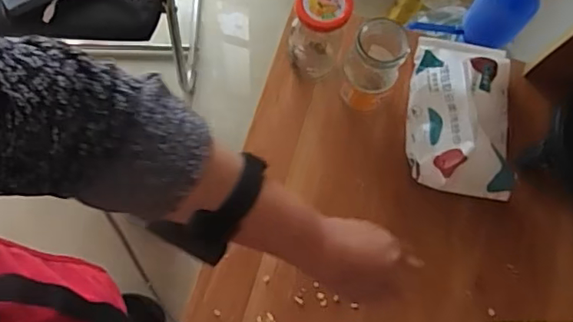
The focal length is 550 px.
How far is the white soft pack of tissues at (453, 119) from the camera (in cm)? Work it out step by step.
Edges: (458, 42), (458, 195)
Real size: about 17.3 cm
Apparent size = 195 - 42 = 153 px
Depth = focal length * real size / apparent size = 550 * 17.3 / 153 = 62.2 cm
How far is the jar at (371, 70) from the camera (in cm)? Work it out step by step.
Edges: (394, 21), (351, 108)
Real size: about 10.5 cm
Apparent size = sqrt((394 - 351)^2 + (108 - 21)^2) = 97 px
Depth = focal length * real size / apparent size = 550 * 10.5 / 97 = 59.5 cm
